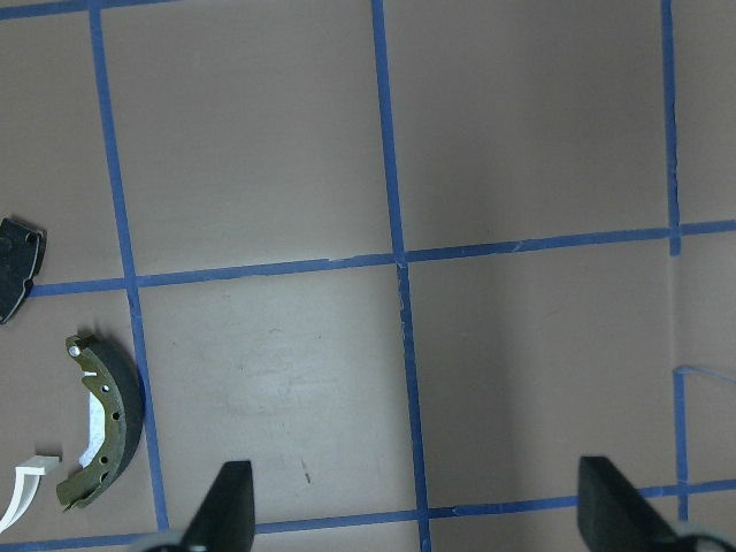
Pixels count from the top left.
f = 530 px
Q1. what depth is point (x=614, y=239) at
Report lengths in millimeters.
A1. 467 mm

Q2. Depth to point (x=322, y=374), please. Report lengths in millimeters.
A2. 479 mm

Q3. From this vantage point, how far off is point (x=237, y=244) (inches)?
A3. 18.4 in

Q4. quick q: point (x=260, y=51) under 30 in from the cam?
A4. yes

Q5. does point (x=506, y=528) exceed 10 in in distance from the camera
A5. yes

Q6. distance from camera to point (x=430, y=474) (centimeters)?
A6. 48.8 cm

